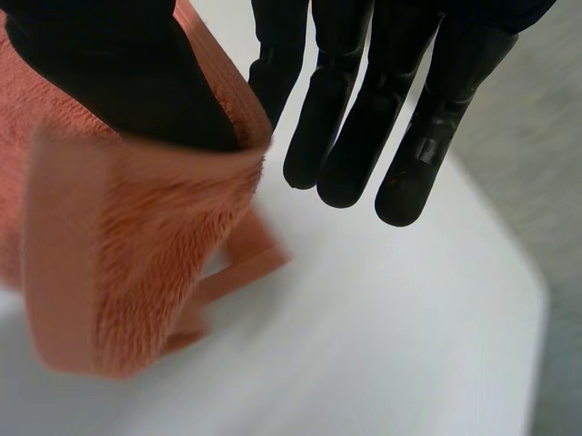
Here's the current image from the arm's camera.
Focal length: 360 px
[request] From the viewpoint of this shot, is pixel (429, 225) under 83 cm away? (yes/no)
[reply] Yes
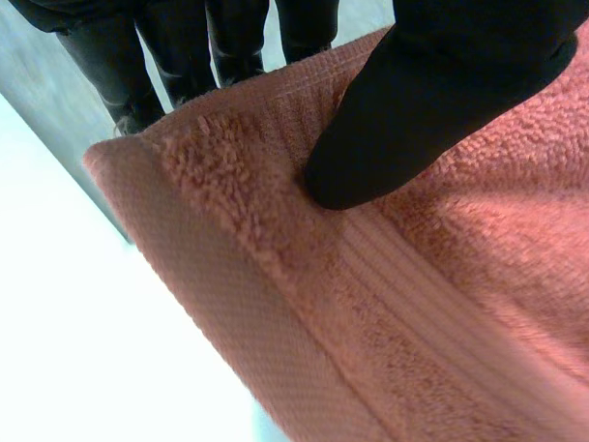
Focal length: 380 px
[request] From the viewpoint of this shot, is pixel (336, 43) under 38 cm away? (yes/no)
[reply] No
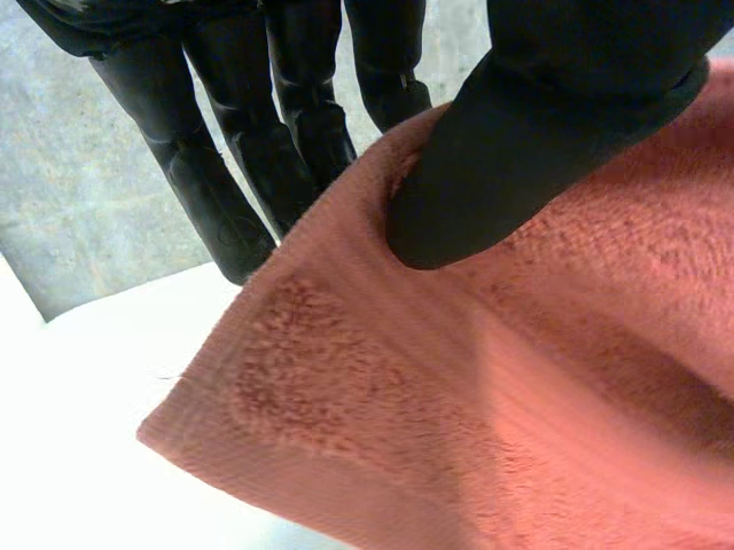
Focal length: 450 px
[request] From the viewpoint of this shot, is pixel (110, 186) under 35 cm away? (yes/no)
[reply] No
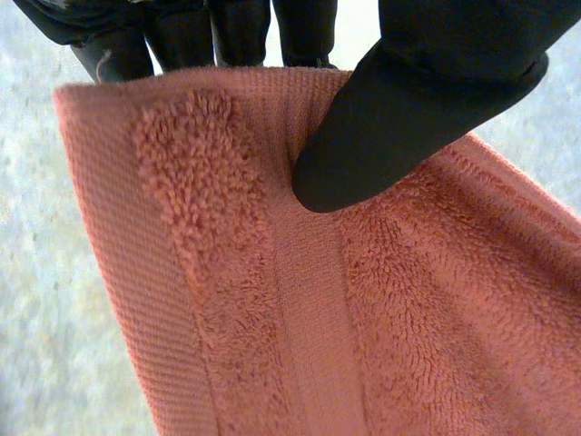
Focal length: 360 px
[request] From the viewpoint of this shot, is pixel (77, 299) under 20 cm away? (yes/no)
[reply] No
